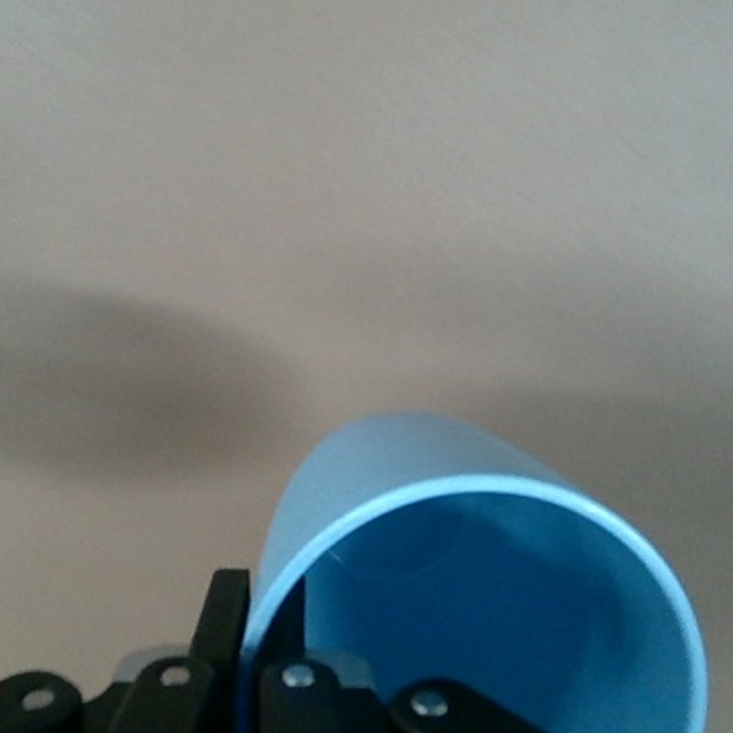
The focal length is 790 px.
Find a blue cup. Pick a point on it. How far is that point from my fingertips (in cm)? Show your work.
Where the fingertips would meet: pixel (256, 647), depth ≈ 16.4 cm
Blue cup: pixel (450, 559), depth ≈ 23.1 cm
Forward = object depth − fingertip depth = 23.1 − 16.4 = 6.7 cm
Right of the fingertips ≈ 5.3 cm
Down from the fingertips ≈ -0.1 cm
Distance = √(forward² + right² + down²) = √(6.7² + 5.3² + (-0.1)²) = 8.5 cm
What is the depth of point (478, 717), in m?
0.11
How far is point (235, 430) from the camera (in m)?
0.33
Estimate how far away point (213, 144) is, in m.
0.30
